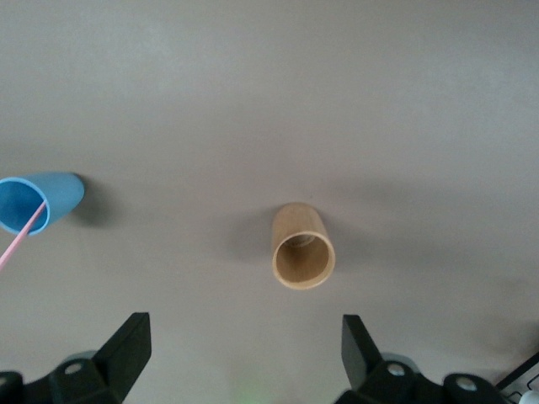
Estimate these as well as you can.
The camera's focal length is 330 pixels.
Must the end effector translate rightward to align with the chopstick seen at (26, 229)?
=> No
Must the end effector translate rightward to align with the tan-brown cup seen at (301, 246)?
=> Yes
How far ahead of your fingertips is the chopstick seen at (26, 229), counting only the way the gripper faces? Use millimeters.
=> 270 mm
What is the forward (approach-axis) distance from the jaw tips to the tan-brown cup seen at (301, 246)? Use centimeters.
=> 36.7 cm
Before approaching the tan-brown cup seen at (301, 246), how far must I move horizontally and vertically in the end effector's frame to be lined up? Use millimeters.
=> Right 64 mm; down 53 mm
